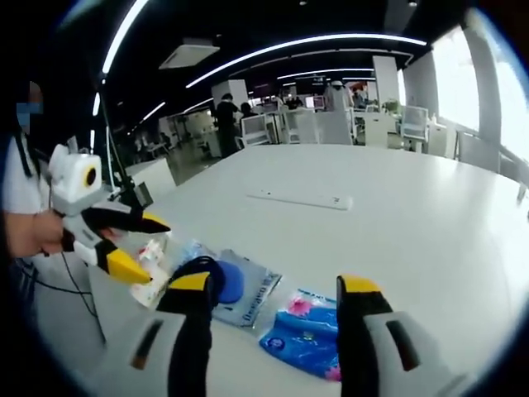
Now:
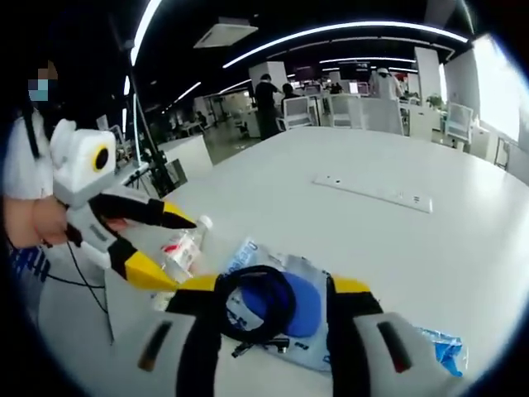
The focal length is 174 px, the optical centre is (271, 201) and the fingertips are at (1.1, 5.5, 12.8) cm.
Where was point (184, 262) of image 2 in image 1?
[153, 260]
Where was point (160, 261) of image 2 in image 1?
[136, 259]
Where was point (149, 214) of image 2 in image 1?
[130, 222]
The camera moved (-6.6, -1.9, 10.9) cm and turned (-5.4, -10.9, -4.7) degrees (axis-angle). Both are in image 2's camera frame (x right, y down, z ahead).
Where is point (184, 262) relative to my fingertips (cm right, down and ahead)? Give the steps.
In image 1: (153, 260)
Lens distortion: too large to triangulate
Depth by eye ~ 24.7 cm
Right of the camera ~ -14.3 cm
Down from the camera ~ 10.1 cm
From the fingertips = (right, down, depth) - fingertips = (-14.3, 10.1, 24.7) - (1.1, 5.5, 12.8) = (-15.4, 4.6, 11.9) cm
Between the fingers? no
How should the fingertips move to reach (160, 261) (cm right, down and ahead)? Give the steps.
In image 1: (136, 259)
Lens distortion: too large to triangulate
Depth by eye ~ 22.0 cm
Right of the camera ~ -17.5 cm
Down from the camera ~ 9.5 cm
From the fingertips = (right, down, depth) - fingertips = (-17.5, 9.5, 22.0) - (1.1, 5.5, 12.8) = (-18.6, 4.0, 9.2) cm
Between the fingers? no
